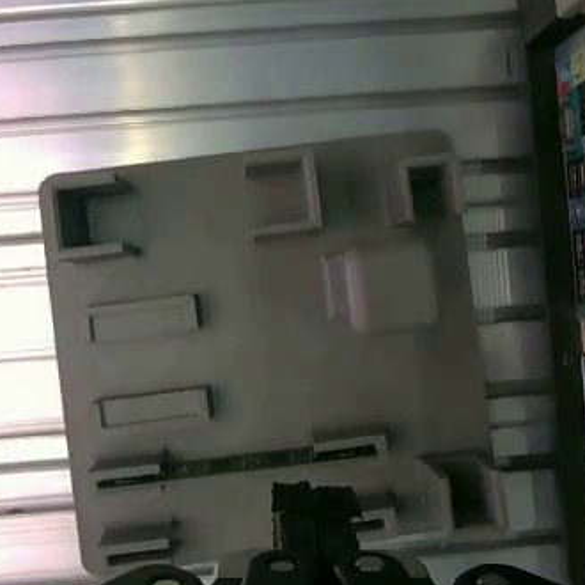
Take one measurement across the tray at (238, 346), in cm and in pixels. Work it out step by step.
Physical size ≈ 21.6 cm
Opposite edges: (61, 380), (478, 329)
Apparent size = √((478 - 61)² + (380 - 329)²) = 420 px
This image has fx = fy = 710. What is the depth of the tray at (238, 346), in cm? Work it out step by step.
Depth = focal length × physical size / apparent size = 710 × 21.6 / 420 = 36.5 cm
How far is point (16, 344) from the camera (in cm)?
36.6
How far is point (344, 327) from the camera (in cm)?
36.2
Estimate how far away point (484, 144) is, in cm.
37.5
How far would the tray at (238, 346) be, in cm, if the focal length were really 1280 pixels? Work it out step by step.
Depth = focal length × physical size / apparent size = 1280 × 21.6 / 420 = 65.8 cm
